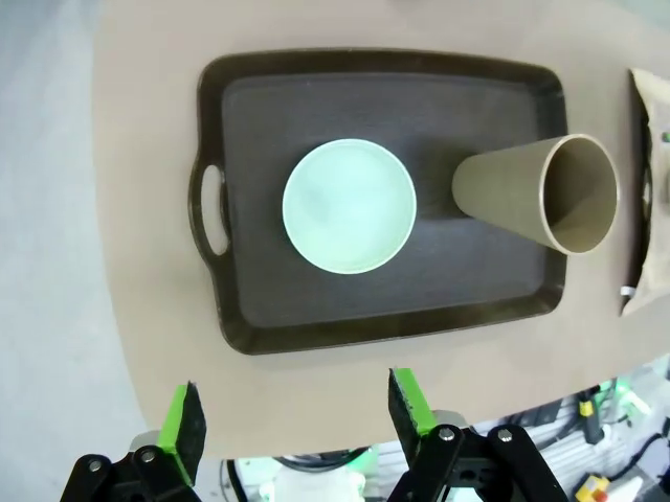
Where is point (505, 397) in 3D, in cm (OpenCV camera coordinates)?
(23.9, 18.8, 44.9)

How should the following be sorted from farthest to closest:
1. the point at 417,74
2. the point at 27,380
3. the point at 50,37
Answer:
the point at 27,380 > the point at 50,37 > the point at 417,74

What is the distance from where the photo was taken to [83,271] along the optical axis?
1.192 m

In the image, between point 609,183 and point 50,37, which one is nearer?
point 609,183

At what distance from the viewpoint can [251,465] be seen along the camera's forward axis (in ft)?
1.838

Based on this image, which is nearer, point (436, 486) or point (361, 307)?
point (436, 486)

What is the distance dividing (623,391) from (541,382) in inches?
18.83

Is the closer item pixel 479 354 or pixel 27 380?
pixel 479 354

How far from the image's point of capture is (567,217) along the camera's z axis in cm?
27.7

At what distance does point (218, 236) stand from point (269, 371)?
15.7 cm

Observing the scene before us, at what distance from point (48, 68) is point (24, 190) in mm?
475

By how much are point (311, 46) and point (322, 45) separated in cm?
1.2

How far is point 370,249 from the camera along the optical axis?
34.4cm

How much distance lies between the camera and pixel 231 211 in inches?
14.12

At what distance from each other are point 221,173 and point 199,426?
27.3cm

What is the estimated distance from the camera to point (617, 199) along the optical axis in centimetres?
22.8

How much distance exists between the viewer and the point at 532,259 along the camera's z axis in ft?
1.337

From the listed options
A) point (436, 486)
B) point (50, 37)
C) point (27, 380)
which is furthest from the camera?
point (27, 380)

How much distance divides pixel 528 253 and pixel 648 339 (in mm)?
357

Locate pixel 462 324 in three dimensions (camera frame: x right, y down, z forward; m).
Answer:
(0.146, 0.071, 0.387)

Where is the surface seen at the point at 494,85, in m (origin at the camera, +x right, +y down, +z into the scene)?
(0.184, -0.190, 0.360)

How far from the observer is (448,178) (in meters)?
0.375

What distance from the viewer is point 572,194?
27.4 centimetres
